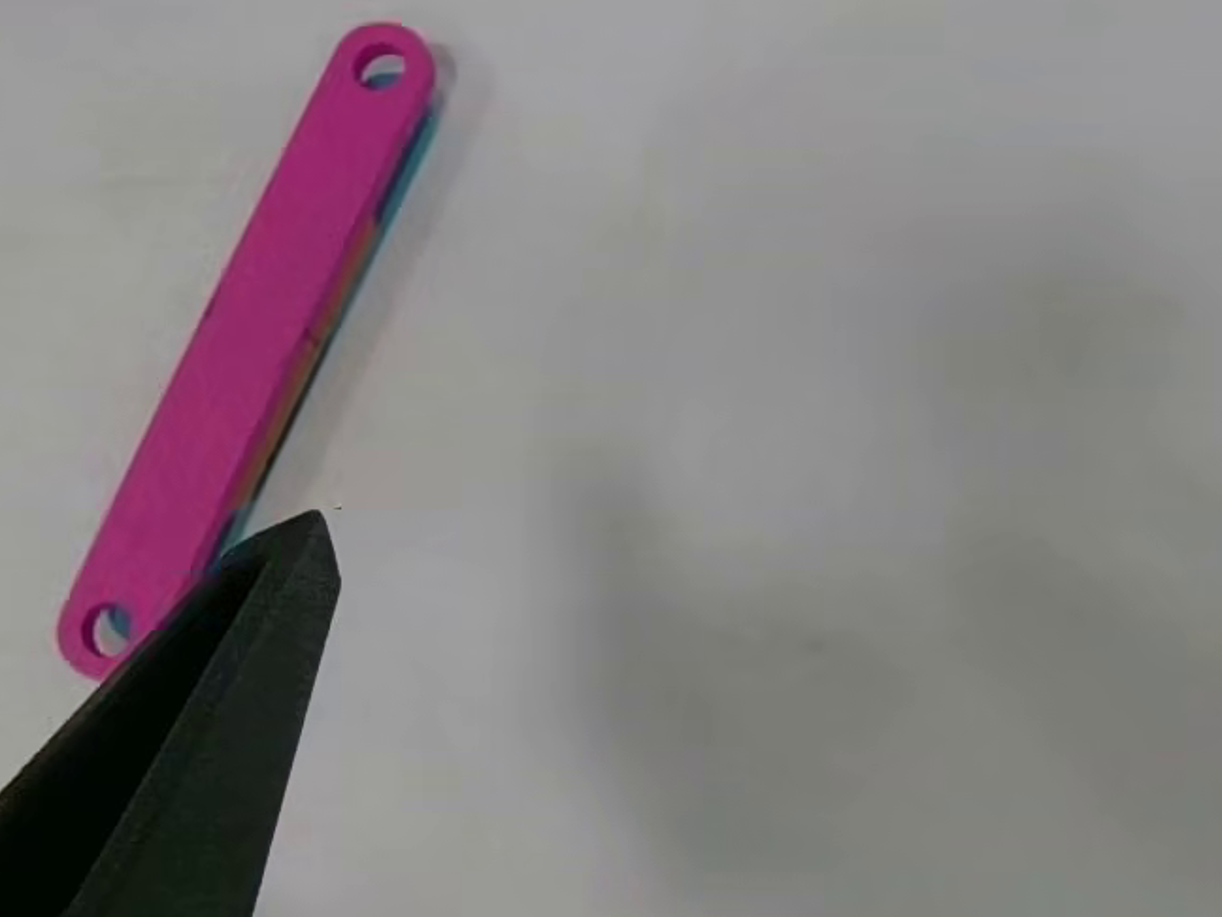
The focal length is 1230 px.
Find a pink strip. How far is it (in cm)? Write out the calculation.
Pixel: (214, 431)
Endpoints: (94, 675), (408, 29)
Size in the image = √((408 - 94)² + (675 - 29)²) = 718 px
Actual size ≈ 12.9 cm
Depth = focal length · actual size / size in the image = 1230 · 12.9 / 718 = 22.1 cm
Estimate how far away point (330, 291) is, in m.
0.220
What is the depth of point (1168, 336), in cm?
21.6
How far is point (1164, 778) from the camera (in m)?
0.204
